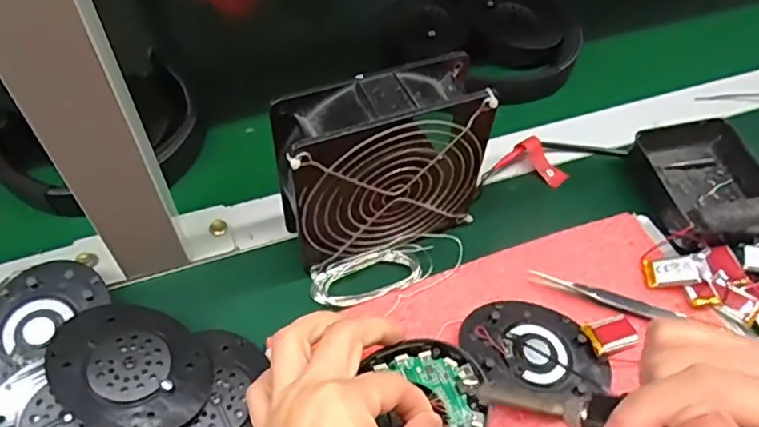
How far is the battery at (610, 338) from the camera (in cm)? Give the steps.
Edges: (590, 343), (633, 326)
Real size: about 2.8 cm
Size in pixels = sqrt((633 - 590)^2 + (343 - 326)^2) = 46 px
Focal length: about 580 px
Depth = focal length * real size / size in pixels = 580 * 2.8 / 46 = 35.3 cm
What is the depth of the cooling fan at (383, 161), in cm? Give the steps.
Edges: (275, 161), (498, 102)
Real size: about 14.0 cm
Size in pixels = sqrt((498 - 275)^2 + (161 - 102)^2) = 231 px
Depth = focal length * real size / size in pixels = 580 * 14.0 / 231 = 35.2 cm
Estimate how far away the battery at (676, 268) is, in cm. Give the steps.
Edges: (644, 275), (708, 267)
Real size: about 4.2 cm
Size in pixels = sqrt((708 - 644)^2 + (275 - 267)^2) = 64 px
Depth = focal length * real size / size in pixels = 580 * 4.2 / 64 = 38.1 cm
